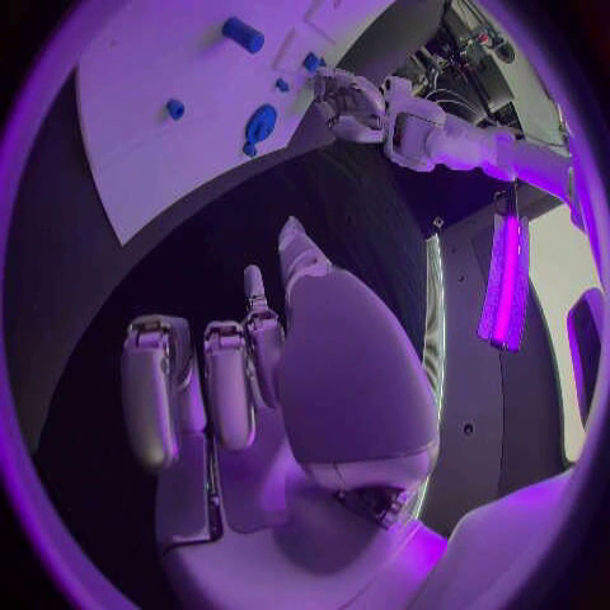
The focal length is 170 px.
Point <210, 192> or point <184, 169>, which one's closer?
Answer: Point <184, 169>
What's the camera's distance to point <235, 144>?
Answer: 21.3 centimeters
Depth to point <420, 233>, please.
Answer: 202.7 centimeters
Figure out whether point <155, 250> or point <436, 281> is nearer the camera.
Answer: Point <155, 250>
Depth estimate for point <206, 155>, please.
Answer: 18.2 centimeters
